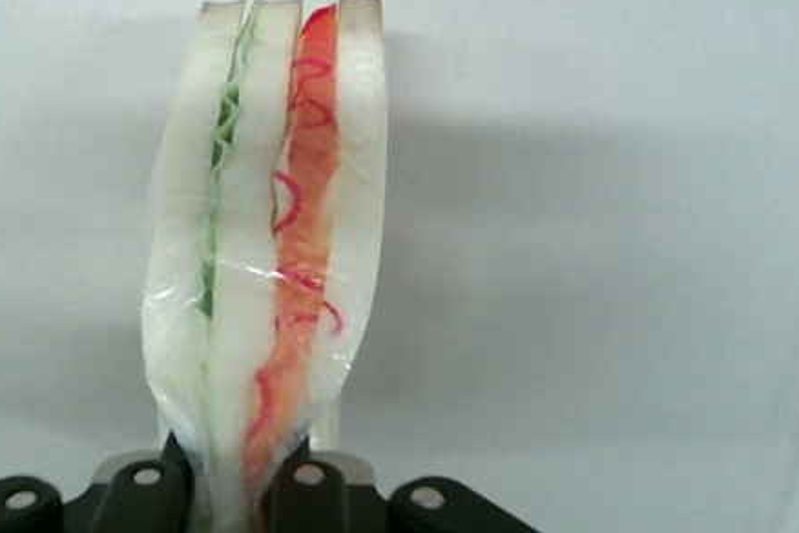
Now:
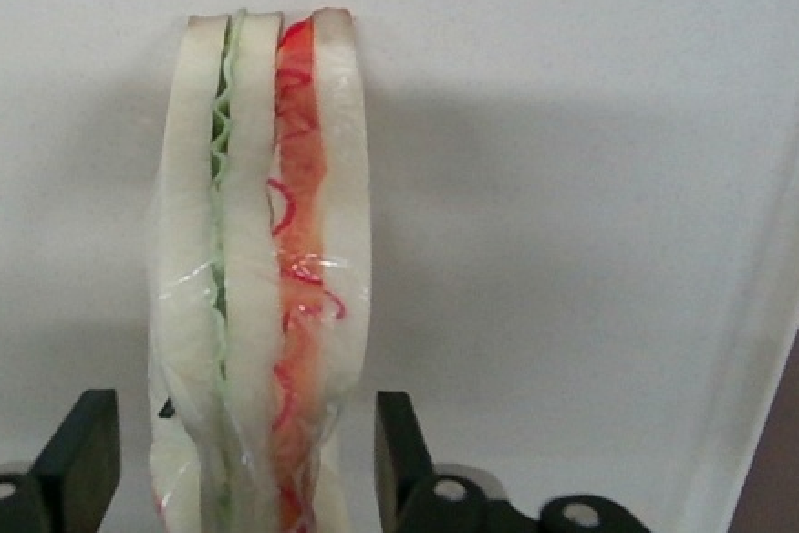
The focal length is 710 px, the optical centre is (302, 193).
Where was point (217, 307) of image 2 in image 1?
moved
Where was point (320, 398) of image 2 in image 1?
moved
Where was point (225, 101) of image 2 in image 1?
moved
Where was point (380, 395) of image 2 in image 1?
on the gripper
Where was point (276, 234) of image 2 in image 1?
moved
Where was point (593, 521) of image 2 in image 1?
on the gripper
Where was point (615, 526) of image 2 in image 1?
on the gripper
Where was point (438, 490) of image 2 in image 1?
on the gripper
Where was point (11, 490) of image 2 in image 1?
on the gripper
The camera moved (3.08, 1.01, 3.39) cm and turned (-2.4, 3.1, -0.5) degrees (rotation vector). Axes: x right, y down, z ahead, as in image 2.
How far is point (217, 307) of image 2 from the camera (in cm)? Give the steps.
Match in image 1: it moved, so can't triangulate
Depth by eye ≈ 14.4 cm
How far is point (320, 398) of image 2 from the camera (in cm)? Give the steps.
Match in image 1: it moved, so can't triangulate
Depth by eye ≈ 14.2 cm
